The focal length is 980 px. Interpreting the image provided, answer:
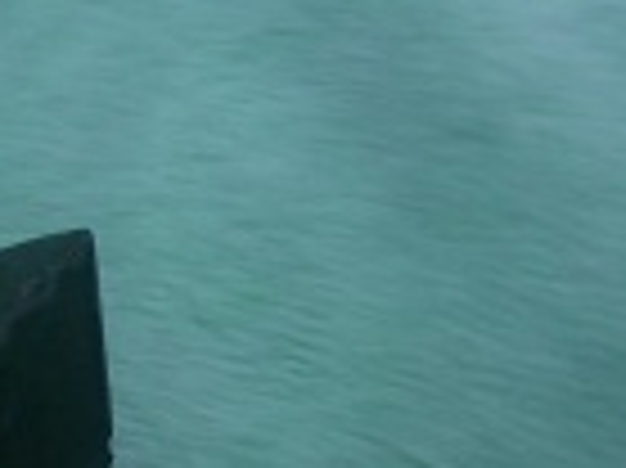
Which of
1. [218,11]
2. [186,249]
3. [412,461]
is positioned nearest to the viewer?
[412,461]

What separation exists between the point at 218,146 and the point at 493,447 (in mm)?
67

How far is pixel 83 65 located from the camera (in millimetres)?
176

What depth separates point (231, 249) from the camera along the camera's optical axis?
0.151m

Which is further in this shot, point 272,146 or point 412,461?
point 272,146

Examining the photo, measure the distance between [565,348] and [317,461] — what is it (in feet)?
0.123

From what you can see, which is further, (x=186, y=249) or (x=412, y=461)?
(x=186, y=249)

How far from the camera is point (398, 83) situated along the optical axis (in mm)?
162

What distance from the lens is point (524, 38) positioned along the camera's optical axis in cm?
16.2

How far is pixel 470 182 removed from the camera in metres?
0.150

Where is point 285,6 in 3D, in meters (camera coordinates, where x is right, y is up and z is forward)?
(-0.004, 0.040, 0.175)

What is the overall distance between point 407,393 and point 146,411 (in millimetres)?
37

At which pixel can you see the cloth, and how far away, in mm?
(623, 24), 160 mm

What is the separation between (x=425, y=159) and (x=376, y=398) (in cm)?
4.0

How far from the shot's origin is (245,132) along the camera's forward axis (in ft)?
0.532

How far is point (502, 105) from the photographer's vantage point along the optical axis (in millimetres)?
156

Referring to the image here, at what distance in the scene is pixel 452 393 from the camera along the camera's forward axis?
13.4cm

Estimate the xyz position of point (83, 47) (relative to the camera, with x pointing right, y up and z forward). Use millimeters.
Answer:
(-40, 33, 178)
